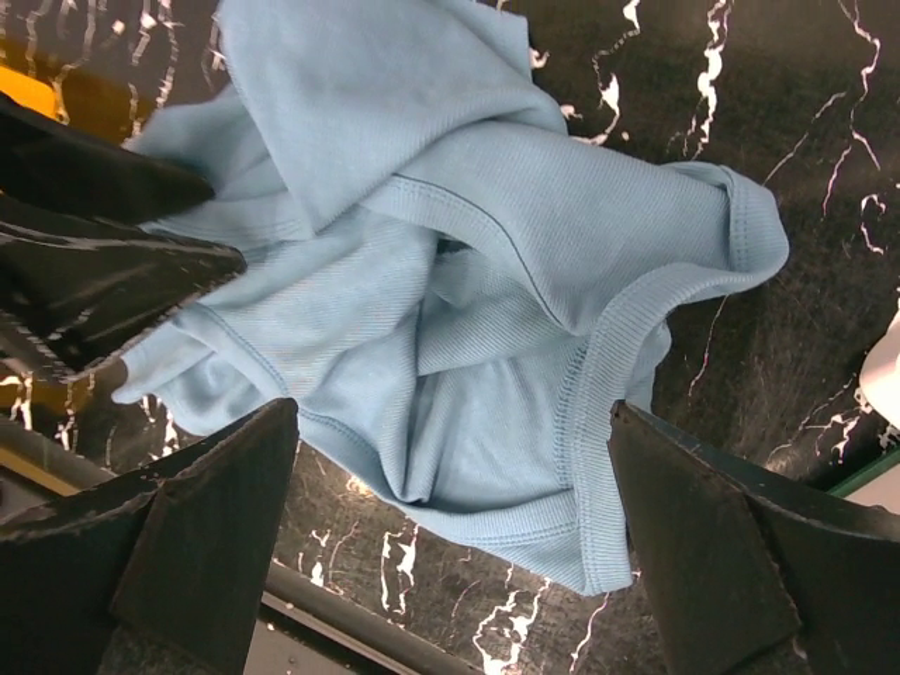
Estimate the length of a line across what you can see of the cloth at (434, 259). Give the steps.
Actual size ≈ 21.1 cm
Edges: (347, 468), (526, 40)
Size in pixels = √((526 − 347)² + (468 − 40)²) = 464 px
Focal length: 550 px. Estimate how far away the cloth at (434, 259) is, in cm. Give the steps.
Distance = focal length × actual size / size in pixels = 550 × 21.1 / 464 = 25.0 cm
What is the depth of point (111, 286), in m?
0.20
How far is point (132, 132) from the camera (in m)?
0.31
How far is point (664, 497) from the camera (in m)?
0.11
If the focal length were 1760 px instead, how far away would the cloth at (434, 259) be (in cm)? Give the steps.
Distance = focal length × actual size / size in pixels = 1760 × 21.1 / 464 = 80.0 cm
